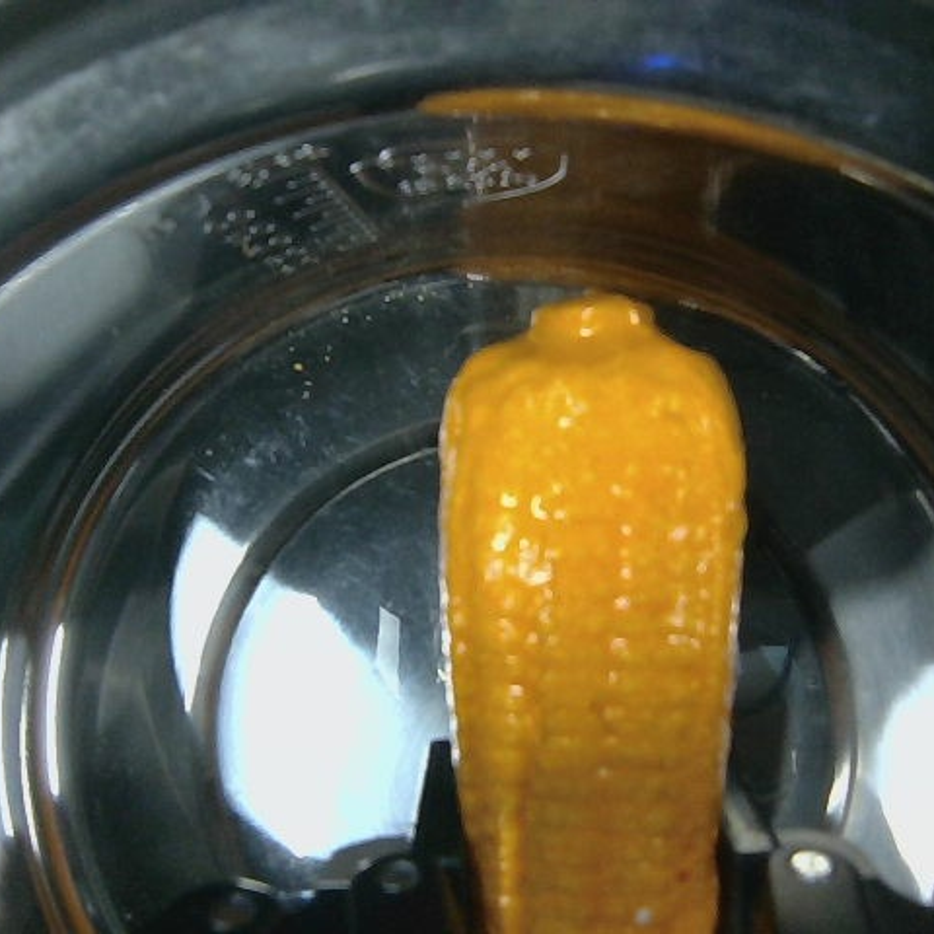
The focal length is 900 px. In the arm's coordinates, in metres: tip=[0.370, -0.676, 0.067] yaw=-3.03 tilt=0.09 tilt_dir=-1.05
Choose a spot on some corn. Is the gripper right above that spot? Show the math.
Corn: pixel (592, 514)
Going straight down, the gripper lands at: (576, 799)
Gap right in the picture ≈ 0.002 m
Gap up in the picture ≈ 0.053 m
Picture right, in the arm's axes = (cos(yaw), sin(yaw)) = (cos(-3.03), sin(-3.03)) = (-0.994, -0.111)
Picture up, in the arm's axes = (-sin(yaw), cos(yaw)) = (0.111, -0.994)
Move = gap right × picture right + gap up × picture up = 0.002 × (-0.994, -0.111) + 0.053 × (0.111, -0.994) = (0.004, -0.053) m
Goal = tip + move = (0.370, -0.676) + (0.004, -0.053) = (0.374, -0.729) m
Distance to move = √(0.004² + (-0.053)²) = 0.053 m
Lined up (within 0.02 m)? 0.053 ≥ 0.02, so no
